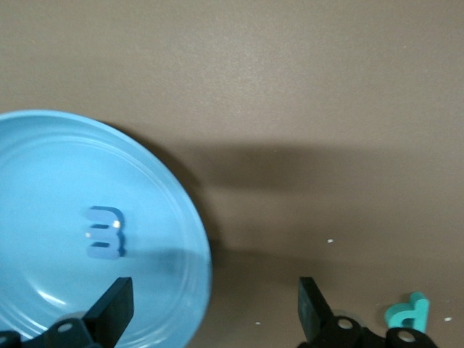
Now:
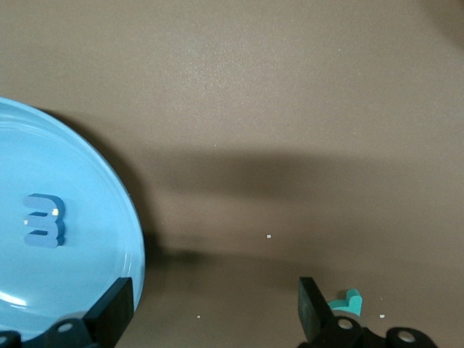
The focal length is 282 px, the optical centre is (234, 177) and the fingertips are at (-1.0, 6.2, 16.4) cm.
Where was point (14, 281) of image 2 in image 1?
[77, 293]
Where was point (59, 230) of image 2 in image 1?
[120, 241]
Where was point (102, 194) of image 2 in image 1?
[160, 203]
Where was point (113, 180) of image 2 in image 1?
[171, 189]
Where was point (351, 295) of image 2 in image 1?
[417, 298]
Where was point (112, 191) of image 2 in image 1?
[170, 199]
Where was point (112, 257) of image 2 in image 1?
[170, 267]
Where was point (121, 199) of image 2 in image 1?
[179, 207]
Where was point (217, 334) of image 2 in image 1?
[276, 339]
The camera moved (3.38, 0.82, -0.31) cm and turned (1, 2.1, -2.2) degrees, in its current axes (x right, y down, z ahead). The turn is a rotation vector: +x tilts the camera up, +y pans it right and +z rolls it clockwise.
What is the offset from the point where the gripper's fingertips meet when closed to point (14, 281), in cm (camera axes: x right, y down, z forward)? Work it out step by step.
Match in image 1: (77, 293)
Lens distortion: small
With the camera's turn undone = (77, 293) rotated by (-1, -2.1, 2.2) degrees = (57, 295)
Shift in x = 57 - 14 = 43 px
Pixels from centre = 57 - 234 = -177 px
Depth = (focal length * move right - pixels from centre * move ahead) / shift = (282 * 3.38 - (-177) * (-0.31)) / 43 = (953.16 - 54.87) / 43 = 898.29 / 43 = 20.9 cm
Right of the camera ~ -16.5 cm
Down from the camera ~ 7.8 cm
Offset = (right, down, depth) - fingertips = (-16.5, 7.8, 20.9) - (-1.0, 6.2, 16.4) = (-15.5, 1.6, 4.5) cm
Would the fingertips close on that exact spot? no
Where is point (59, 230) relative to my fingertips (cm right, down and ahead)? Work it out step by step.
Match in image 1: (120, 241)
Lens distortion: small
With the camera's turn undone = (120, 241) rotated by (-1, -2.1, 2.2) degrees = (105, 243)
Shift in x = 105 - 59 = 46 px
Pixels from centre = 105 - 234 = -129 px
Depth = (focal length * move right - pixels from centre * move ahead) / shift = (282 * 3.38 - (-129) * (-0.31)) / 46 = (953.16 - 39.99) / 46 = 913.17 / 46 = 19.9 cm
Right of the camera = (x - centre x) * depth / focal length = (59 - 234) * 19.9 / 282 = -12.3 cm
Down from the camera = (y - centre y) * depth / focal length = (230 - 177) * 19.9 / 282 = 3.7 cm
Offset = (right, down, depth) - fingertips = (-12.3, 3.7, 19.9) - (-1.0, 6.2, 16.4) = (-11.3, -2.5, 3.5) cm
Would the fingertips close on that exact spot? no
